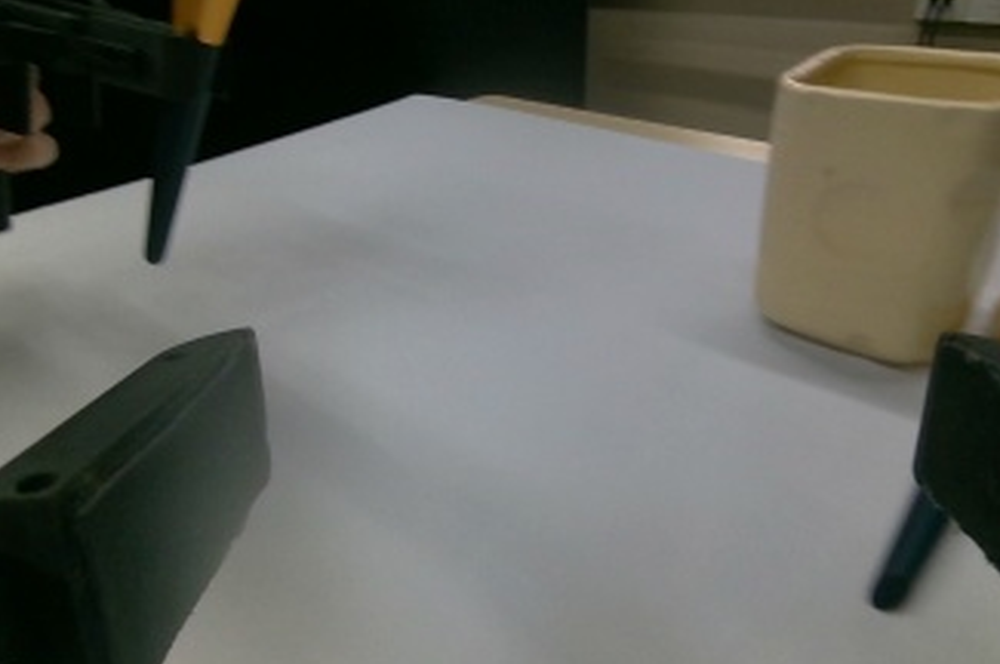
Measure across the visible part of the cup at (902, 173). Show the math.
Actual size ≈ 13.3 cm
Opposite edges: (879, 358), (918, 47)
Apparent size = √((918 − 879)² + (358 − 47)²) = 313 px
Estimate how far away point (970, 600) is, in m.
0.185
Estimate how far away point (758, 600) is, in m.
0.190
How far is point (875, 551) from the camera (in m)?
0.201
